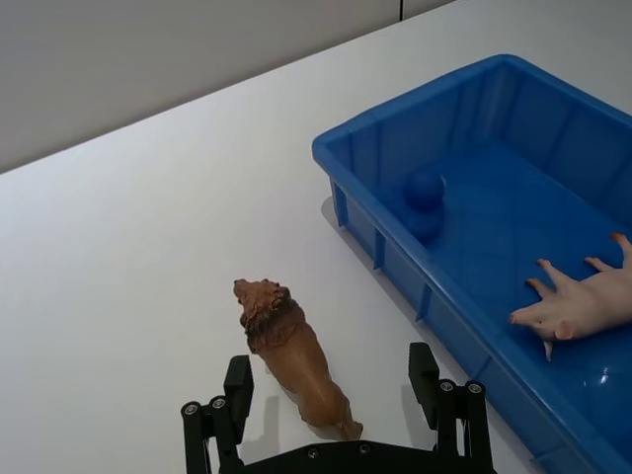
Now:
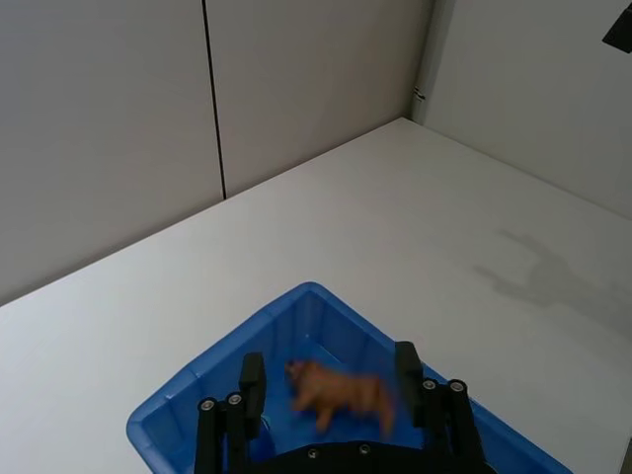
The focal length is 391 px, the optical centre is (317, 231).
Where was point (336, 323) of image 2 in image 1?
[533, 103]
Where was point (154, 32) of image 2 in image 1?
out of view
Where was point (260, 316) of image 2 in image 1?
[447, 78]
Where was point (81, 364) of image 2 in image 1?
[264, 142]
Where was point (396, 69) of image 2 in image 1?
out of view
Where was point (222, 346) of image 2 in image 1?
[405, 97]
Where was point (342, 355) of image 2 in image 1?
[532, 150]
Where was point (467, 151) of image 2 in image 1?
out of view
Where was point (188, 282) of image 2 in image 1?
[360, 88]
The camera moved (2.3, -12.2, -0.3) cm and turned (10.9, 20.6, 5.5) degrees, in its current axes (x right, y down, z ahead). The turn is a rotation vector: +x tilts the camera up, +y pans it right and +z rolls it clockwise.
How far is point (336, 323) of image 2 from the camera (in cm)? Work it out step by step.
In image 1: (533, 103)
Lens distortion: small
Corrected for the turn = (533, 103) rotated by (-10.9, -20.6, -5.5) degrees = (361, 181)
Shift in y = 181 - 323 = -142 px
Pixels from centre = 181 - 231 = -50 px
Depth = (focal length × move down - pixels from centre × move ahead) / shift = (391 × (-12.2) - (-50) × (-0.3)) / (-142) = (-4770.2 - 15) / (-142) = -4785.2 / (-142) = 33.7 cm
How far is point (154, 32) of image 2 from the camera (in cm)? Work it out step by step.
In image 1: out of view, so can't triangulate
Depth ≈ 36.7 cm
